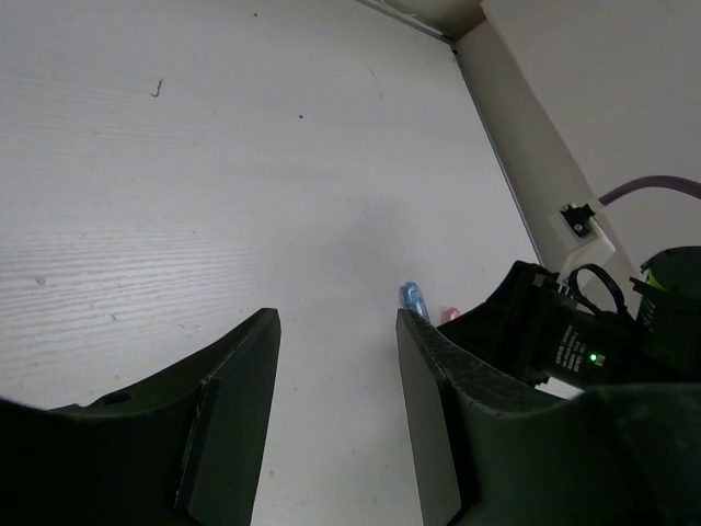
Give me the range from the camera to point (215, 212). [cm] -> 31.3 cm.
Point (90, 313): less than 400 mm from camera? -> Yep.
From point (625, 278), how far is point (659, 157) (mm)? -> Somewhere around 182 mm.
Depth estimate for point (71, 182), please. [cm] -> Its depth is about 25.3 cm.
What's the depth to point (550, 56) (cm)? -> The depth is 66.2 cm.
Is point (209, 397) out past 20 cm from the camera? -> Nope.
